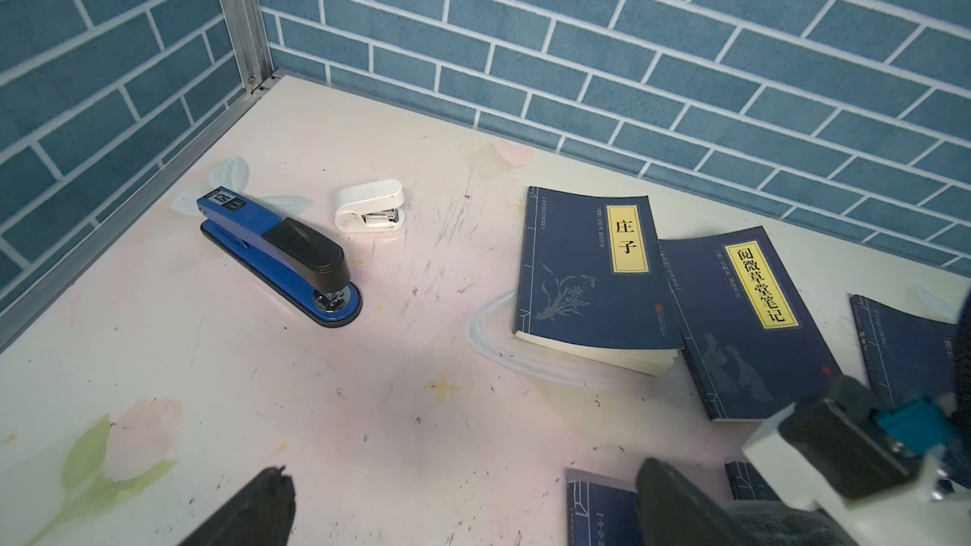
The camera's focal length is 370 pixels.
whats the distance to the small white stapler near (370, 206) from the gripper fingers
0.268 metres
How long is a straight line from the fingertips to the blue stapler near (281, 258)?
0.225 metres
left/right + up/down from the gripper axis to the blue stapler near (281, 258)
0.134 metres to the left; 0.031 metres down
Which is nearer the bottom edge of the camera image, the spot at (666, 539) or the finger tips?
the spot at (666, 539)
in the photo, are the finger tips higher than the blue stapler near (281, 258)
no
